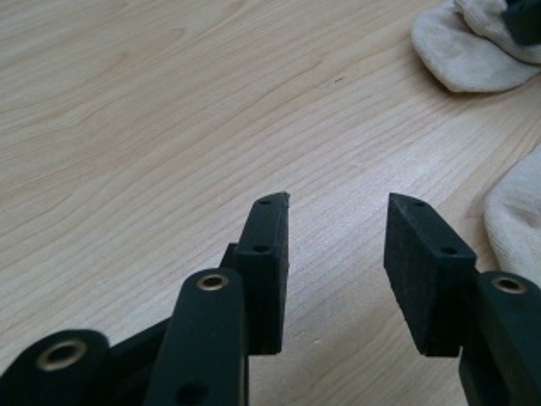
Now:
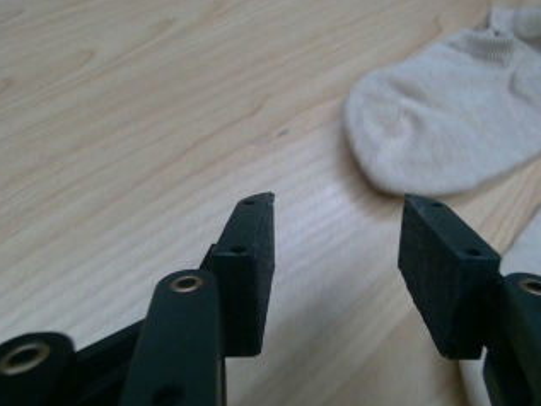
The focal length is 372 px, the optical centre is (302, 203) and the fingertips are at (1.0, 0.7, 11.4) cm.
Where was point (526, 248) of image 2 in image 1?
out of view
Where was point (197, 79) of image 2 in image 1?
[267, 44]
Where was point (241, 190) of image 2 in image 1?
[309, 120]
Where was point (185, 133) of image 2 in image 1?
[261, 83]
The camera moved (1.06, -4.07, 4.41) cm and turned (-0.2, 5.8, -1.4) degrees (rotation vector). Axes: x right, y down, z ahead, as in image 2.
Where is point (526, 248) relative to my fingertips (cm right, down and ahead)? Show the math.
Match in image 1: out of view, so can't triangulate
Depth ≈ 14.6 cm
Right of the camera = (x - centre x) × depth / focal length = (526 - 302) × 14.6 / 372 = 8.8 cm
Down from the camera = (y - centre y) × depth / focal length = (248 - 203) × 14.6 / 372 = 1.8 cm
Offset = (right, down, depth) - fingertips = (8.8, 1.8, 14.6) - (1.0, 0.7, 11.4) = (7.8, 1.1, 3.2) cm
If I closed now, would that point be between the fingertips? no
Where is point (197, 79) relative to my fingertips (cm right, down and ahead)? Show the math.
Match in image 1: (267, 44)
Lens distortion: small
With the camera's turn undone = (267, 44) rotated by (0.2, -5.8, 1.4) degrees = (232, 39)
Parallax in y = 39 - 79 = -40 px
Pixels from centre = 39 - 203 = -164 px
Depth = (focal length × move down - pixels from centre × move ahead) / parallax = (372 × (-4.07) - (-164) × 4.41) / (-40) = (-1514.04 - (-723.24)) / (-40) = -790.8 / (-40) = 19.8 cm
Right of the camera = (x - centre x) × depth / focal length = (197 - 302) × 19.8 / 372 = -5.6 cm
Down from the camera = (y - centre y) × depth / focal length = (79 - 203) × 19.8 / 372 = -6.6 cm
Offset = (right, down, depth) - fingertips = (-5.6, -6.6, 19.8) - (1.0, 0.7, 11.4) = (-6.6, -7.3, 8.4) cm
If I closed now, would that point be between the fingertips? no
